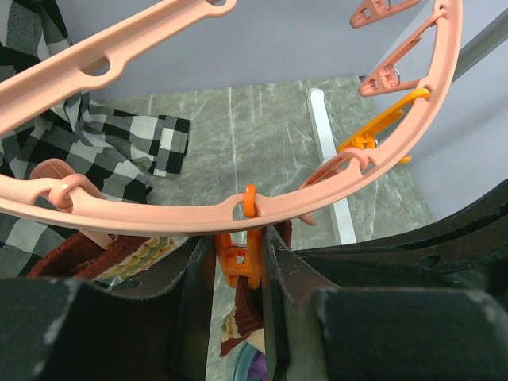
The jaws are nearer to one of the pink clip at pixel x=53, y=168 and the orange clip at pixel x=239, y=259, namely the orange clip.
